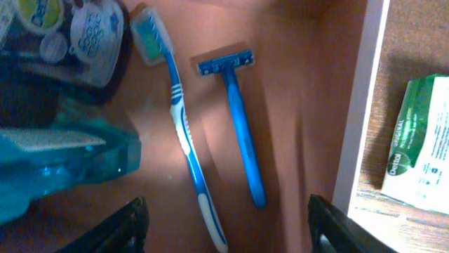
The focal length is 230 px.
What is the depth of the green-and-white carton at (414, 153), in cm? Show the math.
True span ≈ 8.7 cm
Endpoints: (414, 79), (414, 206)
Apparent span = 206 - 79 = 127 px
Distance = focal length × true span / apparent span = 230 × 8.7 / 127 = 15.8 cm
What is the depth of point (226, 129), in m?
0.18
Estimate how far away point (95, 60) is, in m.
0.14
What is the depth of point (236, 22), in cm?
17.8
